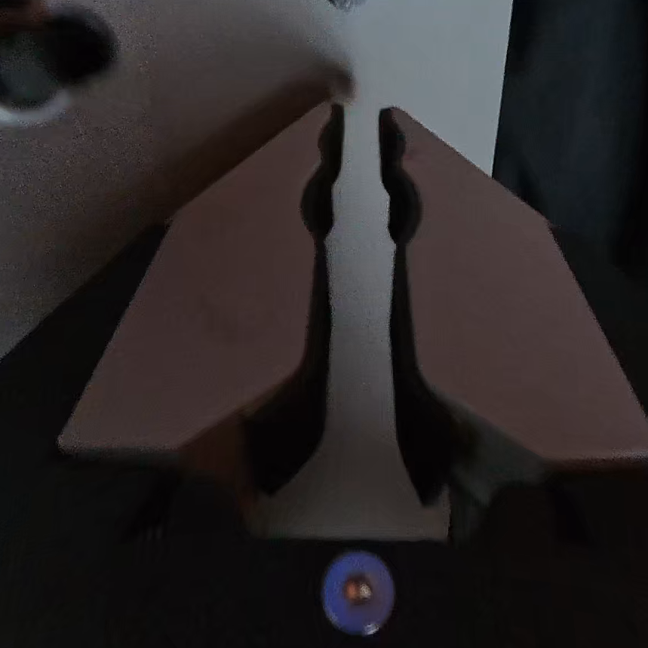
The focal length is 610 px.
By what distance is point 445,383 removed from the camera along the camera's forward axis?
0.074 m

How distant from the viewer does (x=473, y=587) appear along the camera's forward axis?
0.056 metres

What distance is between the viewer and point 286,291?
0.086 meters

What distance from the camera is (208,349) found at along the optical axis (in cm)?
7.9

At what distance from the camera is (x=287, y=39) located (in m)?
0.127

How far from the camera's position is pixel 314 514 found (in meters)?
0.181

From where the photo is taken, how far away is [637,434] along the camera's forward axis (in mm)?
69
